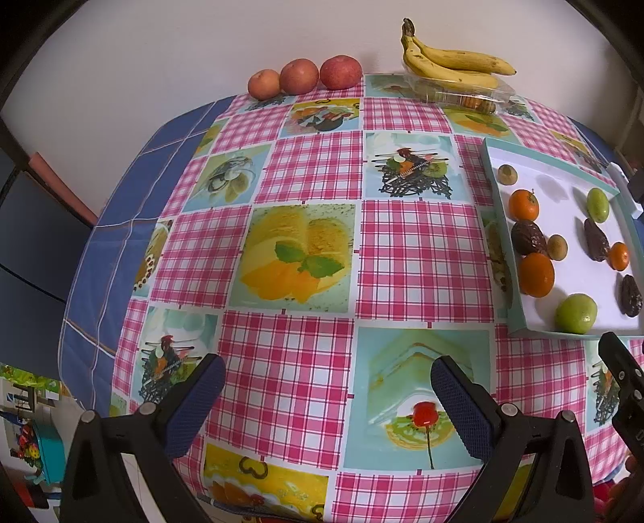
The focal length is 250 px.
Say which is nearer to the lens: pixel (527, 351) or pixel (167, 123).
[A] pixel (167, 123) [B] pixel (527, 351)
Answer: B
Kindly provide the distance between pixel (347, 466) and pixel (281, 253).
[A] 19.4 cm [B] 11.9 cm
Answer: A
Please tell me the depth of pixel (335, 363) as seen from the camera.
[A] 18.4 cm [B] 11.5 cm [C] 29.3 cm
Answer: A
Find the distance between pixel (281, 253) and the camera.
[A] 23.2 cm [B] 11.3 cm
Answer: A
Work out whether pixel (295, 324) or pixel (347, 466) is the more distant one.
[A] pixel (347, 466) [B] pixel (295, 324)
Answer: B
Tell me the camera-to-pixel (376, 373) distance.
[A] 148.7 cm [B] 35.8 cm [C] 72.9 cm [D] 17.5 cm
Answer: D
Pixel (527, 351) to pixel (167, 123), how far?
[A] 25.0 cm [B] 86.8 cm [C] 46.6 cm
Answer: B
